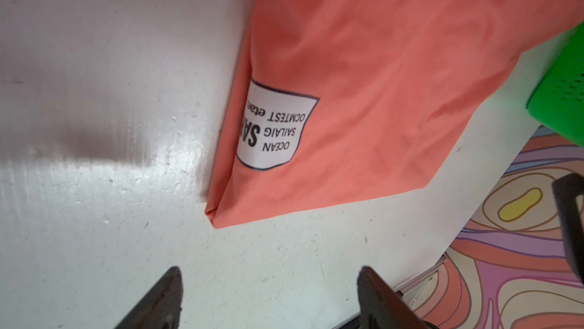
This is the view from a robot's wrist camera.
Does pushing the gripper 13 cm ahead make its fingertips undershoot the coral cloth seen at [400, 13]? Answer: no
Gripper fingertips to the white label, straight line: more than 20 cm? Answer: no
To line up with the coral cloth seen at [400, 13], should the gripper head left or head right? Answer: right
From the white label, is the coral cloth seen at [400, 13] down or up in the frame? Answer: up
